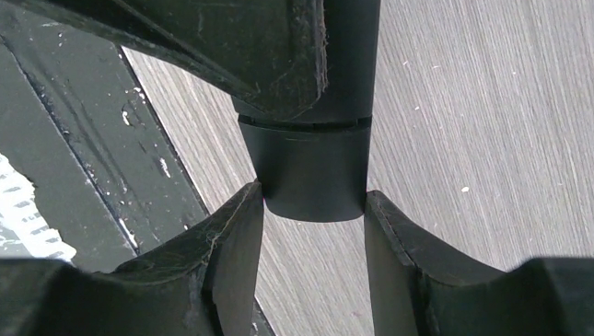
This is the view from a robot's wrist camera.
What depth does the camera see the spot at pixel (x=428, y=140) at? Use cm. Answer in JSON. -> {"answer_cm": 29.7}
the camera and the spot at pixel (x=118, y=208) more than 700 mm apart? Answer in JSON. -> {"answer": false}
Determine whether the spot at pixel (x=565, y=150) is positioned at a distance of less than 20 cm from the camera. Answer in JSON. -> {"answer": false}
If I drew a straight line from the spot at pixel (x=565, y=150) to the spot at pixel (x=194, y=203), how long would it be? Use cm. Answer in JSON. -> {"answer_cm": 29.6}
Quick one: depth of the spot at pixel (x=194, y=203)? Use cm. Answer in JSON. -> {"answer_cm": 30.1}
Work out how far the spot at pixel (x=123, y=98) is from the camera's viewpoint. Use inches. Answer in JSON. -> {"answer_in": 10.7}
